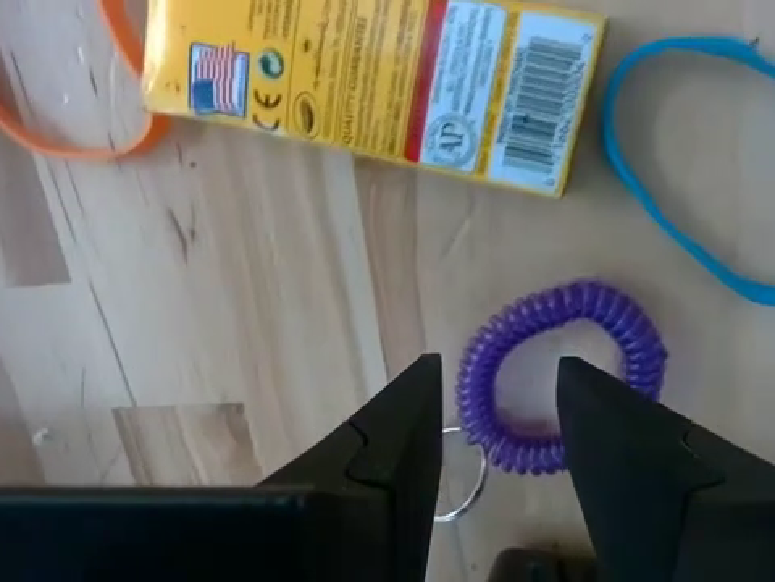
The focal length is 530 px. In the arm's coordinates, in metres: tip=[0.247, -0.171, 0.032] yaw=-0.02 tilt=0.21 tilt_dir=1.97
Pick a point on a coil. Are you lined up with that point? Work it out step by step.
Coil: pixel (488, 404)
Spot straight below the gripper: (497, 360)
Gap right in the image ≈ -0.002 m
Gap up in the image ≈ -0.012 m
Image right, in the arm's axes = (cos(yaw), sin(yaw)) = (cos(-0.02), sin(-0.02)) = (1.000, -0.020)
Image up, in the arm's axes = (-sin(yaw), cos(yaw)) = (0.020, 1.000)
Move = gap right × image right + gap up × image up = -0.002 × (1.000, -0.020) + (-0.012) × (0.020, 1.000) = (-0.002, -0.012) m
New position = tip + move = (0.247, -0.171) + (-0.002, -0.012) = (0.245, -0.183) m
Distance to move = √((-0.002)² + (-0.012)²) = 0.012 m
Lined up (within 0.02 m)? 0.012 < 0.02, so yes
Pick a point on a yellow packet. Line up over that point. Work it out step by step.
Yellow packet: pixel (383, 73)
Spot straight below the gripper: (497, 360)
Gap right in the image ≈ -0.023 m
Gap up in the image ≈ 0.065 m
Image right, in the arm's axes = (cos(yaw), sin(yaw)) = (cos(-0.02), sin(-0.02)) = (1.000, -0.020)
Image up, in the arm's axes = (-sin(yaw), cos(yaw)) = (0.020, 1.000)
Move = gap right × image right + gap up × image up = -0.023 × (1.000, -0.020) + 0.065 × (0.020, 1.000) = (-0.022, 0.065) m
New position = tip + move = (0.247, -0.171) + (-0.022, 0.065) = (0.225, -0.106) m
Distance to move = √((-0.022)² + 0.065²) = 0.069 m
Lined up before the move (within 0.02 m)? 0.069 ≥ 0.02, so no
